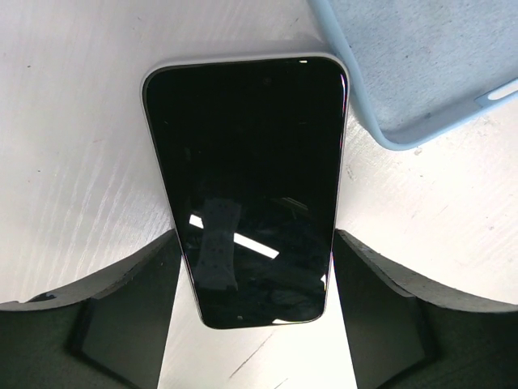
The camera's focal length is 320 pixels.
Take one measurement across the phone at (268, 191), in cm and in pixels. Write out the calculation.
Real span ≈ 6.8 cm
Endpoints: (168, 199), (337, 186)
Span in the image = √((337 − 168)² + (199 − 186)²) = 169 px
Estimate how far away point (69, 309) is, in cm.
6.1
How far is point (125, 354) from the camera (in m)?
0.086
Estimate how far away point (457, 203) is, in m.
0.153
